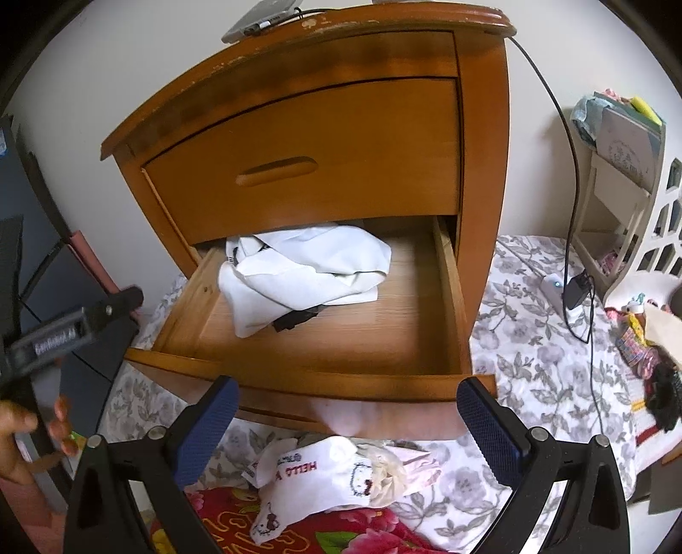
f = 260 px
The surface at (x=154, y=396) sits 49.0 centimetres from the camera.
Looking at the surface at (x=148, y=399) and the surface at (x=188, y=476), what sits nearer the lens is the surface at (x=188, y=476).
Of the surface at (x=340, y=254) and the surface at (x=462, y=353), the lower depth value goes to the surface at (x=462, y=353).
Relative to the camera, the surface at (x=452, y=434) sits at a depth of 21.9 centimetres.
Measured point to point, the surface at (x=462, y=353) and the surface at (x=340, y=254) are 17.5 centimetres apart.
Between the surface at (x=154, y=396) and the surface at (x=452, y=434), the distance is 65.3 centimetres.
